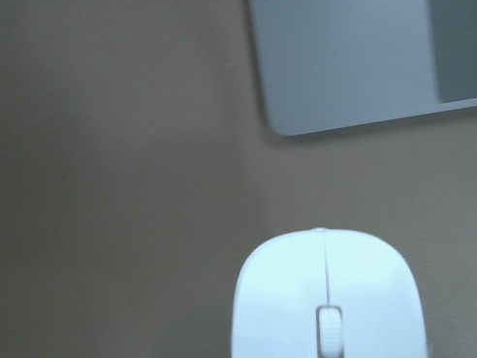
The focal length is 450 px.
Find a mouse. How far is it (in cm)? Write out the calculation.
Position in the image: (328, 306)
Edges: (233, 305), (421, 305)
Size in the image = 421 − 233 = 188 px
Real size ≈ 5.4 cm
Depth = focal length × real size / size in the image = 450 × 5.4 / 188 = 12.9 cm
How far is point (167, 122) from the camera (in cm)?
23.5
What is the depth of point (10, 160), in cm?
22.9
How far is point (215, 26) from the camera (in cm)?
23.6
